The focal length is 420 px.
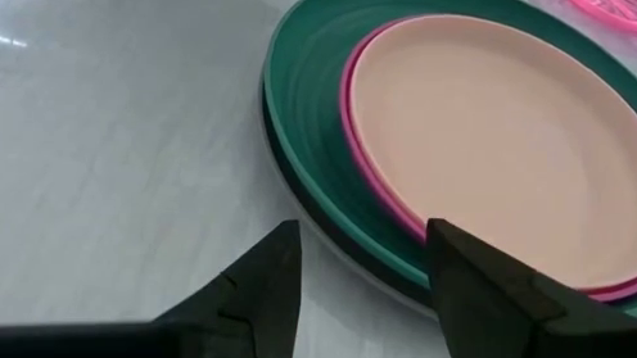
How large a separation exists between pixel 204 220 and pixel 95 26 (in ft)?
0.525

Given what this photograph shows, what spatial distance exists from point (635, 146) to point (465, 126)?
9.5cm

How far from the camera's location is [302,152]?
0.211 meters

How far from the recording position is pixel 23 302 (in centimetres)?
16.8

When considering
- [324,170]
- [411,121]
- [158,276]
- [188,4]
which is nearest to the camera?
[158,276]

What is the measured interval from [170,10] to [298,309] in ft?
0.865

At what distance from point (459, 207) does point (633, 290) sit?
0.269ft

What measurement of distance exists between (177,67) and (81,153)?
3.20 inches

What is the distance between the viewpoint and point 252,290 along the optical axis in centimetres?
6.9

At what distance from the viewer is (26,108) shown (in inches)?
8.70

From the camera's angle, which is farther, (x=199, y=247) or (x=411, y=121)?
(x=411, y=121)

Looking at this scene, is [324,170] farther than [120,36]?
No

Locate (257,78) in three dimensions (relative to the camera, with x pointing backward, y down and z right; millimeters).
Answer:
(-268, -64, -39)

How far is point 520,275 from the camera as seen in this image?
0.073m

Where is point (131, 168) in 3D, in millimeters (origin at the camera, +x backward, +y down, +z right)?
(-213, -5, -95)

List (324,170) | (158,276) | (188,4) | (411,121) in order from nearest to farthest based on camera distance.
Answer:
(158,276), (324,170), (411,121), (188,4)

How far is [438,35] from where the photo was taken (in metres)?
0.269

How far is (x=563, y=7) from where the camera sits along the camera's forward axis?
1.350ft

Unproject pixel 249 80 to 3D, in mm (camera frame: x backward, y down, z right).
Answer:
(-266, -63, -44)

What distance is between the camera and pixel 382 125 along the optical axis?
0.781ft

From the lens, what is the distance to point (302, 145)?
215 millimetres

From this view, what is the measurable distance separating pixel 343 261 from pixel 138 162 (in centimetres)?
11.7

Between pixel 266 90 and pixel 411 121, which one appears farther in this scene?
pixel 411 121
